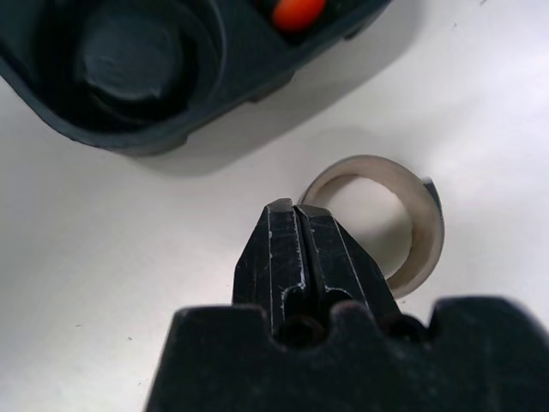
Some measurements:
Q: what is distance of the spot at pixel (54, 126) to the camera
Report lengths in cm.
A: 9.4 centimetres
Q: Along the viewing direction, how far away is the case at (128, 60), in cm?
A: 10.6 centimetres
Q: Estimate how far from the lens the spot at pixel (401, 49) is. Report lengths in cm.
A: 13.1 centimetres
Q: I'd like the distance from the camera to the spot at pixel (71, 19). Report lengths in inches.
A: 4.2 inches
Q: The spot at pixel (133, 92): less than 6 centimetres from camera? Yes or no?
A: no
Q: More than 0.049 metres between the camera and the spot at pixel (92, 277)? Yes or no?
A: yes
